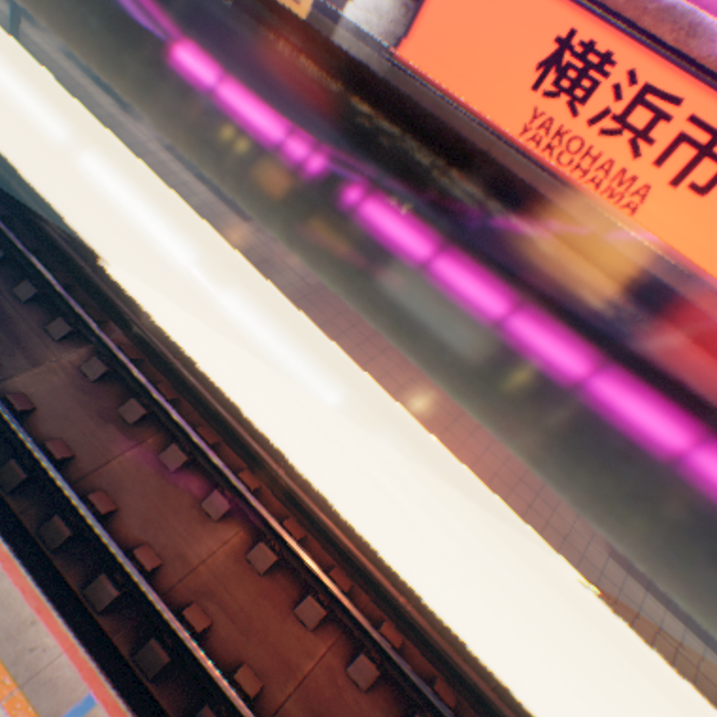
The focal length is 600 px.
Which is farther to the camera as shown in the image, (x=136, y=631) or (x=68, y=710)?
(x=136, y=631)

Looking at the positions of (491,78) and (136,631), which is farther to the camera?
(491,78)

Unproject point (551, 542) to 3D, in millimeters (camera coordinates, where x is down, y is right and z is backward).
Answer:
(2853, 2911, -9880)

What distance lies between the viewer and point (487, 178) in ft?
1.69

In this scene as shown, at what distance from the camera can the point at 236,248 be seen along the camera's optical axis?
1119 cm

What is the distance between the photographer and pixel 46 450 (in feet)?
26.4

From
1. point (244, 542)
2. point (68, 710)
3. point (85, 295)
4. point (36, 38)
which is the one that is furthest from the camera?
point (36, 38)

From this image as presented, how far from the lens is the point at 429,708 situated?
8315 mm

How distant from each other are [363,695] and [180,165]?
10.1m

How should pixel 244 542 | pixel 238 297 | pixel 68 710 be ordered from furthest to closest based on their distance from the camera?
pixel 244 542, pixel 68 710, pixel 238 297

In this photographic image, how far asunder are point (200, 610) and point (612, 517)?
27.5ft

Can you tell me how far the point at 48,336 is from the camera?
371 inches

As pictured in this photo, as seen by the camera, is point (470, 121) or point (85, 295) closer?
point (470, 121)

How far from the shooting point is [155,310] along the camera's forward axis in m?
0.43

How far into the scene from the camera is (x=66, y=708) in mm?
5435

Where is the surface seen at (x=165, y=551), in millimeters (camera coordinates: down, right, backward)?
(2675, -2709, -8088)

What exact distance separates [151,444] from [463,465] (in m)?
4.99

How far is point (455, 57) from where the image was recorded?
8744 millimetres

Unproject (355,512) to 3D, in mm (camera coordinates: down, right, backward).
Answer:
(99, -4, -391)

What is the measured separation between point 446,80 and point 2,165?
861 cm

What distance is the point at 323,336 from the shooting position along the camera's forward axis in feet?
34.9

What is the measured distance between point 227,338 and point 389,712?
910cm

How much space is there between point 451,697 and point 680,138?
781 cm
